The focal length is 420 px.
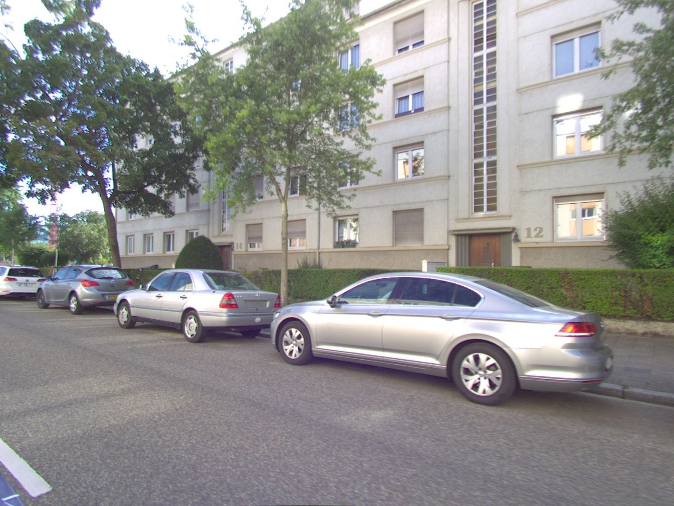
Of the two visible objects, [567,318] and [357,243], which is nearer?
[567,318]

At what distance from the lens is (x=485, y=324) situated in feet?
15.3

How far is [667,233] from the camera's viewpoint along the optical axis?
34.7 ft

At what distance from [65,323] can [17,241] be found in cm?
2507

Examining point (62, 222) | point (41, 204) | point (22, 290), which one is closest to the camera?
point (22, 290)

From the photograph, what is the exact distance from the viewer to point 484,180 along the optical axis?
2025 cm

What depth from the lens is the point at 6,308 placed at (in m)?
15.8

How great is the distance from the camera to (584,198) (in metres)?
15.8

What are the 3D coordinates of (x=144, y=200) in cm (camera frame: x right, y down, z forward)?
(-1142, -304, 2422)

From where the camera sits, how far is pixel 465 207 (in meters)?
18.5

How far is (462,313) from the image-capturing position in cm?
495

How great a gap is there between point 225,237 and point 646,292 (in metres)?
24.4

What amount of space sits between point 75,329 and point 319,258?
14.1 metres

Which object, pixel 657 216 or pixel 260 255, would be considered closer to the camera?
pixel 657 216

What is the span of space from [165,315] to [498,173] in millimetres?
14613

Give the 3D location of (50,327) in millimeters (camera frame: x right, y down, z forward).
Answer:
(-7445, 1869, 10457)

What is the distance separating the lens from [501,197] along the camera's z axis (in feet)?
68.5

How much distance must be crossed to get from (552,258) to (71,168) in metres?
18.6

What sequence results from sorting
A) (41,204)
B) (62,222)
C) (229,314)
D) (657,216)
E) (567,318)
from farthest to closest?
1. (62,222)
2. (41,204)
3. (657,216)
4. (229,314)
5. (567,318)

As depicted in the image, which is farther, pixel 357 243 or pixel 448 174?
pixel 357 243

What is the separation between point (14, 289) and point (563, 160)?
21.9 metres

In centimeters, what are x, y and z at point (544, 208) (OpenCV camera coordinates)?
(786, -162, 1650)

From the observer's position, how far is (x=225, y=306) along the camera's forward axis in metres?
7.52
